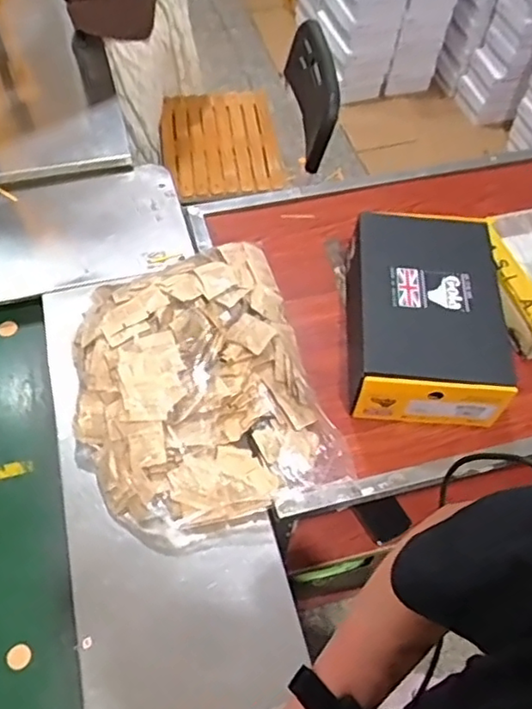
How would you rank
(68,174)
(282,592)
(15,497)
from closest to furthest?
(282,592), (15,497), (68,174)

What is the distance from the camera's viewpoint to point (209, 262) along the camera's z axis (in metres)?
0.975

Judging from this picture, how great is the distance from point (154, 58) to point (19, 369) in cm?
85.6

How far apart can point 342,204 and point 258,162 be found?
39.3cm

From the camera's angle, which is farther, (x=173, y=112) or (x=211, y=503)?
(x=173, y=112)

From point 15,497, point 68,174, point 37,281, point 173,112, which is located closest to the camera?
point 15,497

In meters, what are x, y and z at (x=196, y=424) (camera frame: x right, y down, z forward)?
(-0.095, 0.096, 0.842)

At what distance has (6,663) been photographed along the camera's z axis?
0.755 metres

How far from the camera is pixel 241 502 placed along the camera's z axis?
81.7cm

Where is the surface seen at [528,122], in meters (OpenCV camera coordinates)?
(0.857, -0.758, 2.080)

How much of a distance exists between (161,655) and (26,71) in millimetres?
2062

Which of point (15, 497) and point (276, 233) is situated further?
point (276, 233)

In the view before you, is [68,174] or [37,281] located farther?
[68,174]

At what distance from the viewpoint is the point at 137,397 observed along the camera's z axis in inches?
32.37

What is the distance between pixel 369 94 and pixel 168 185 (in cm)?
159.2

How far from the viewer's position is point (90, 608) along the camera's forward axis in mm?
765

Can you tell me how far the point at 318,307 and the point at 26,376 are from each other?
50.1 centimetres

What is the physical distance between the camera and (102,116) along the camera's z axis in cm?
130.0

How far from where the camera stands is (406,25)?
2.221 m

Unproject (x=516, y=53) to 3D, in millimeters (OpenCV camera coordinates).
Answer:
(788, -947, 2010)

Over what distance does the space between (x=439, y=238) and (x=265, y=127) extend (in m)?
0.769

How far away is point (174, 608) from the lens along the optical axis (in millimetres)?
777

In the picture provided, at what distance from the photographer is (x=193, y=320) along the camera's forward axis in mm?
911
